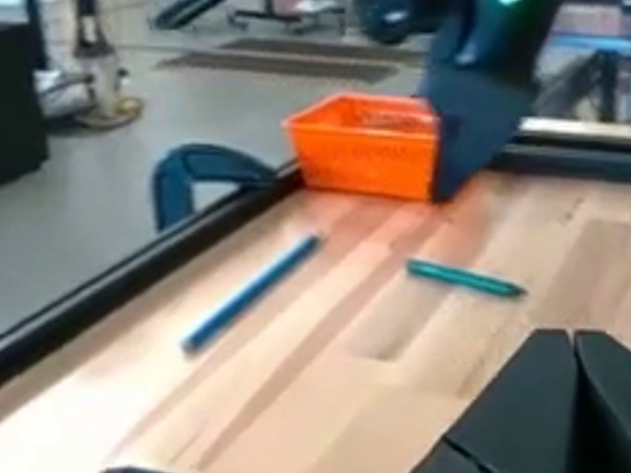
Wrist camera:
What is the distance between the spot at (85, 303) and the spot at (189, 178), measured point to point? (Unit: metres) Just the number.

0.196

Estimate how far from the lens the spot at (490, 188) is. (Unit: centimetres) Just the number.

73.1

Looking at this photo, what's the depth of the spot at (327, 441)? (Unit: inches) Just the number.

16.6

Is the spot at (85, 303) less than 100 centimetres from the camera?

Yes.

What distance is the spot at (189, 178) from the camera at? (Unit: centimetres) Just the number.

73.0

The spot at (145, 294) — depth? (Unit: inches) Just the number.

23.1

